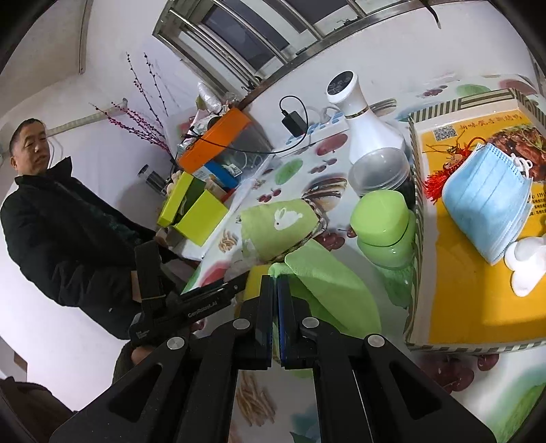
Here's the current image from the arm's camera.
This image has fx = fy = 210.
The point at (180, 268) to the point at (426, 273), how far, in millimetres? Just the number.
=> 1194
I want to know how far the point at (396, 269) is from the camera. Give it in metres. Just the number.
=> 0.166
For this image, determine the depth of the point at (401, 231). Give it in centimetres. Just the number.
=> 13.8
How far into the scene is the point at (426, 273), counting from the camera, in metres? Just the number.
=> 0.139
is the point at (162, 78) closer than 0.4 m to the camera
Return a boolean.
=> false
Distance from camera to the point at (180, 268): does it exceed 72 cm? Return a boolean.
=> true
